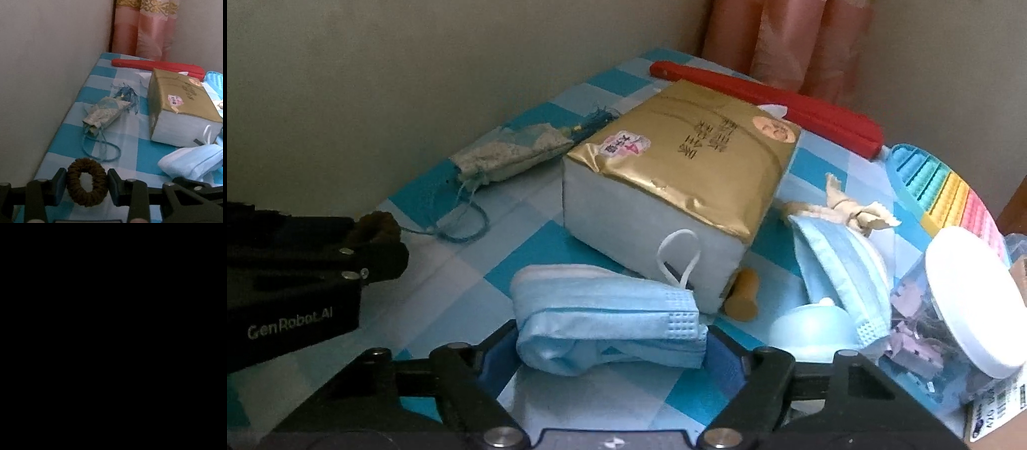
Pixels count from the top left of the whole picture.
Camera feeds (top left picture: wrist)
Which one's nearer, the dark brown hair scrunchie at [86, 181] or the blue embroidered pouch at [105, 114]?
dark brown hair scrunchie

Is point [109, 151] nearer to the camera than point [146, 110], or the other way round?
point [109, 151]

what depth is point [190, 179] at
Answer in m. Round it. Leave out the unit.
0.15

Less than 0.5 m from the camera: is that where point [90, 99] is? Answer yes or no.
Yes

